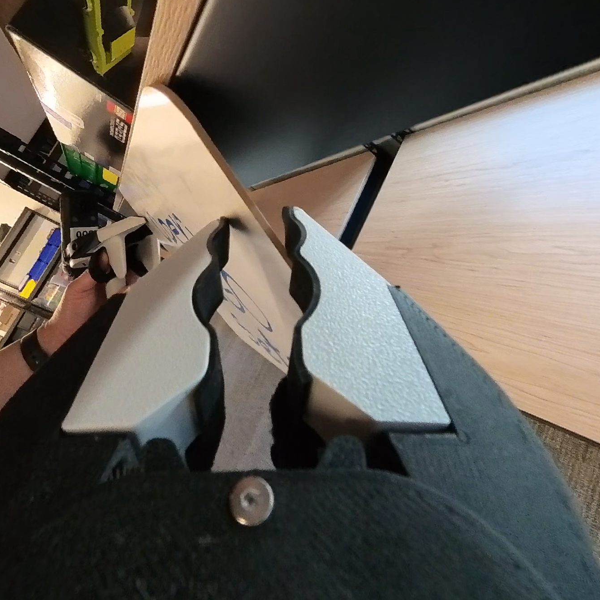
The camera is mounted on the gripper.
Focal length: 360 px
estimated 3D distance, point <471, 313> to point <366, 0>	667mm.
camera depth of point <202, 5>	70mm.
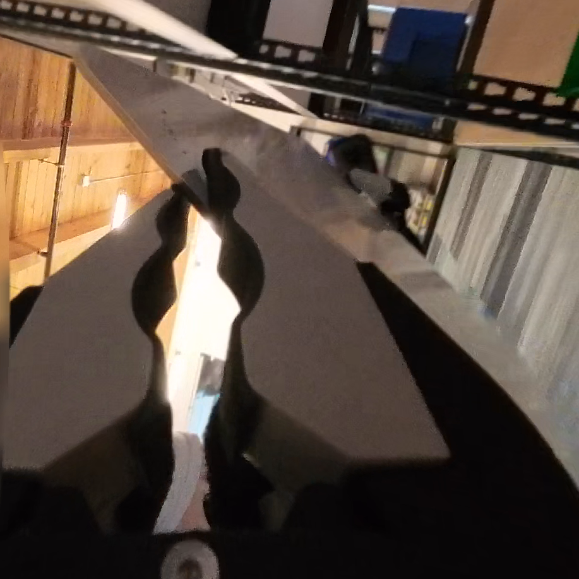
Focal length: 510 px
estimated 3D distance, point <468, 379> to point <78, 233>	4747mm.
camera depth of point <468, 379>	83mm.
